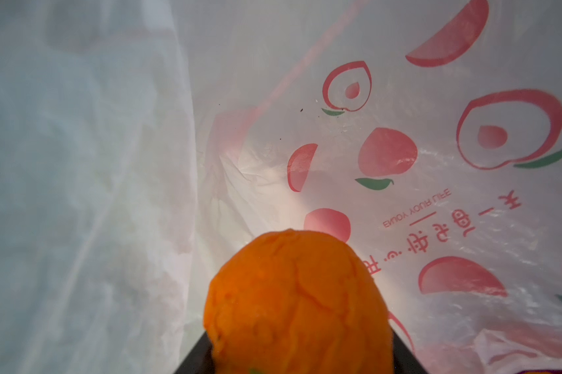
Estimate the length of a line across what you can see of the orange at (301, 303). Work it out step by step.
Physical size ≈ 5.9 cm
Edge pixels: (205, 303), (385, 303)
Size in pixels = 385 - 205 = 180 px
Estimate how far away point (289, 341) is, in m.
0.062
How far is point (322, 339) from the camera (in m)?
0.061
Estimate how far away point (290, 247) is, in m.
0.075
